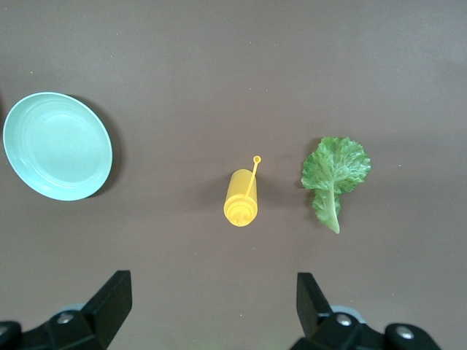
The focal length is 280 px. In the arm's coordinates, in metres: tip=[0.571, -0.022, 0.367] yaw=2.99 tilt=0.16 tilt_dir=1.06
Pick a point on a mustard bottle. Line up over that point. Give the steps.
Mustard bottle: pixel (240, 197)
Where the gripper would land: (238, 156)
Gap right in the picture ≈ 0.008 m
Gap up in the picture ≈ -0.031 m
Picture right, in the arm's axes = (cos(yaw), sin(yaw)) = (cos(2.99), sin(2.99)) = (-0.989, 0.151)
Picture up, in the arm's axes = (-sin(yaw), cos(yaw)) = (-0.151, -0.989)
Move = gap right * picture right + gap up * picture up = 0.008 * (-0.989, 0.151) + (-0.031) * (-0.151, -0.989) = (-0.003, 0.032) m
Goal = tip + move = (0.571, -0.022) + (-0.003, 0.032) = (0.568, 0.010) m
Length of the move = sqrt((-0.003)^2 + 0.032^2) = 0.032 m
Already lined up (within 0.02 m)? 0.032 >= 0.02, so no
